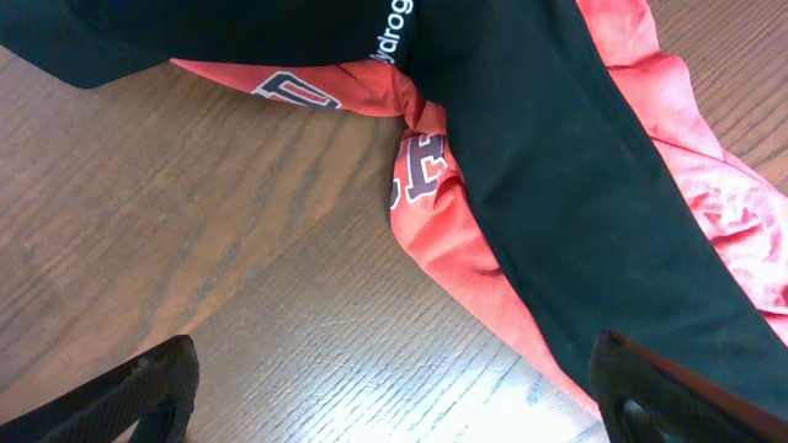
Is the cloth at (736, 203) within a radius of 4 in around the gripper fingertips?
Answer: no
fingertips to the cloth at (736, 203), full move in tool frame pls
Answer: 8.6 in right; 0.9 in down; 6.3 in forward
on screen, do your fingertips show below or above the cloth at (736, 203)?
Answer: below
